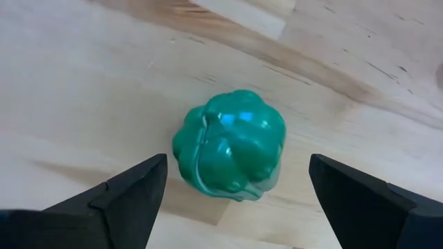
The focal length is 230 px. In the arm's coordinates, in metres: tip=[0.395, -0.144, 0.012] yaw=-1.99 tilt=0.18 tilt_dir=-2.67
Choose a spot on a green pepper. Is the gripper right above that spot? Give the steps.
Green pepper: at (230, 144)
Where the gripper would land: (244, 165)
Gap right in the image ≈ -0.009 m
Gap up in the image ≈ 0.021 m
Image right, in the arm's axes = (cos(yaw), sin(yaw)) = (cos(-1.99), sin(-1.99)) = (-0.407, -0.913)
Image up, in the arm's axes = (-sin(yaw), cos(yaw)) = (0.913, -0.407)
Move = gap right * image right + gap up * image up = -0.009 * (-0.407, -0.913) + 0.021 * (0.913, -0.407) = (0.023, 0.000) m
Goal = tip + move = (0.395, -0.144) + (0.023, 0.000) = (0.418, -0.144) m
Distance to move = sqrt(0.023^2 + 0.000^2) = 0.023 m
Lined up (within 0.02 m)? 0.023 >= 0.02, so no
